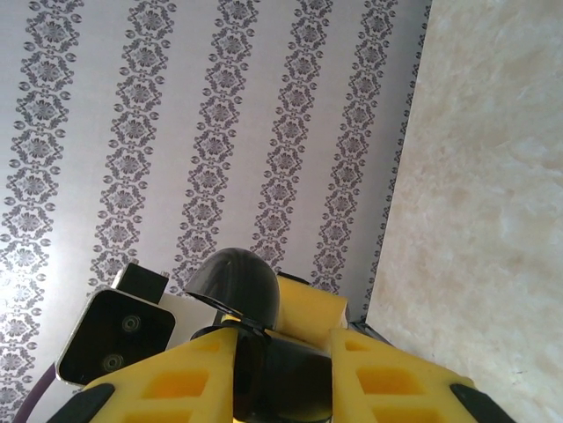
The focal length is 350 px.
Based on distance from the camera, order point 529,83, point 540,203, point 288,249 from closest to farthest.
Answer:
1. point 540,203
2. point 529,83
3. point 288,249

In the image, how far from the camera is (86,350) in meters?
0.151

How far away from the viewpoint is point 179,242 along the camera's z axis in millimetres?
626

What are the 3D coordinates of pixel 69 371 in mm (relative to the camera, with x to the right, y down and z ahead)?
(-91, 67, 146)

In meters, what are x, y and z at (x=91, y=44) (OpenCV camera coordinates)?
(-0.305, -0.273, 0.548)

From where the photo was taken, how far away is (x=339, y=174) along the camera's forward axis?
695mm

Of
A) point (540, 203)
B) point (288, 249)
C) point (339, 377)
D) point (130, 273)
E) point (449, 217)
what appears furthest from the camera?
point (288, 249)

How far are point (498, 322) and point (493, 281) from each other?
0.161 feet

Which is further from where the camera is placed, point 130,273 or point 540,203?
point 540,203

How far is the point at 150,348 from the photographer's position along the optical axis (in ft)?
0.544

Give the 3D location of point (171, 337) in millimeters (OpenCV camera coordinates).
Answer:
(-55, 61, 172)

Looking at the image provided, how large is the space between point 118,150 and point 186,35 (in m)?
0.226

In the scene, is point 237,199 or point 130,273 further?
point 237,199

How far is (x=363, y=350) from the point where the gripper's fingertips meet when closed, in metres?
0.024

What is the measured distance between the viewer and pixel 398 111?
712 millimetres

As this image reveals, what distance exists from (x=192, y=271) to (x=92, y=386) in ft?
1.949

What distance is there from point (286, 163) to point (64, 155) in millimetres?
377

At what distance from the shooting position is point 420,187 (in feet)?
1.906

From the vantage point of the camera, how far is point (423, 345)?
517 millimetres

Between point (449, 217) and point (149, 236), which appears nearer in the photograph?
point (449, 217)

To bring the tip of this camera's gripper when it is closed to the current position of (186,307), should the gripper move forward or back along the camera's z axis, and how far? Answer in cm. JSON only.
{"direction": "forward", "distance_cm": 9.5}

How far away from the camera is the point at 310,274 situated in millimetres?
704

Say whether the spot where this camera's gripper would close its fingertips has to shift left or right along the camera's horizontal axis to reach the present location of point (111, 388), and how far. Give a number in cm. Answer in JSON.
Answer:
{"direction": "left", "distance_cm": 3.2}

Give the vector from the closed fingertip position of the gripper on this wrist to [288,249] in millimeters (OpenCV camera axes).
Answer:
(12, 33, 591)

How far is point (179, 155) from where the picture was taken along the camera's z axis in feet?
1.989

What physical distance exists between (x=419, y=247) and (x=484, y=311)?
153mm

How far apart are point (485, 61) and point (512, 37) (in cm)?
4.2
